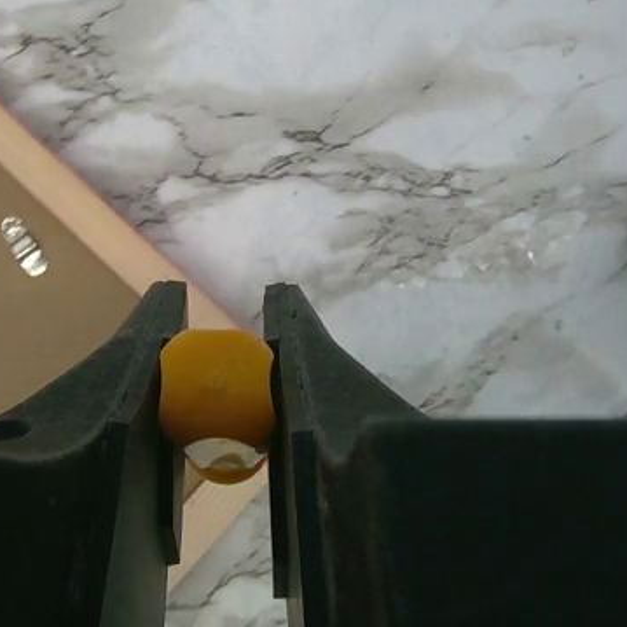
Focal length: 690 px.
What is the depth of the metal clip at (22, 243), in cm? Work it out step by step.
Physical size ≈ 2.4 cm
Edges: (7, 216), (39, 274)
Apparent size = √((39 − 7)² + (274 − 216)²) = 66 px
Distance from the camera = focal length × physical size / apparent size = 690 × 2.4 / 66 = 25.1 cm
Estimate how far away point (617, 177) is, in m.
0.247
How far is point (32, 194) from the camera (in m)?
0.250
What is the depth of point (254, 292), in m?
0.250
